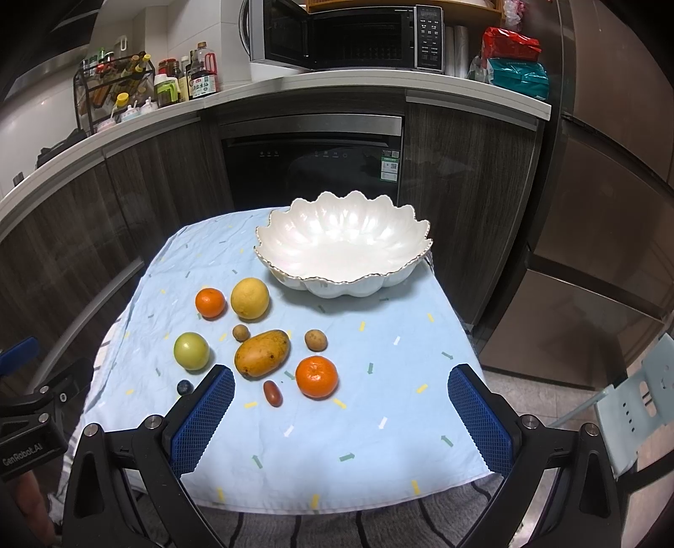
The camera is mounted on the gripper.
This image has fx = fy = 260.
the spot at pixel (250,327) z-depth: 13.6 inches
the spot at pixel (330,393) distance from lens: 10.6 inches
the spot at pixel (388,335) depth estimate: 12.9 inches
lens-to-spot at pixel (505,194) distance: 20.2 inches
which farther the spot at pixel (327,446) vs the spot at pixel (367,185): the spot at pixel (367,185)
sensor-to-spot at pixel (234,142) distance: 27.2 inches
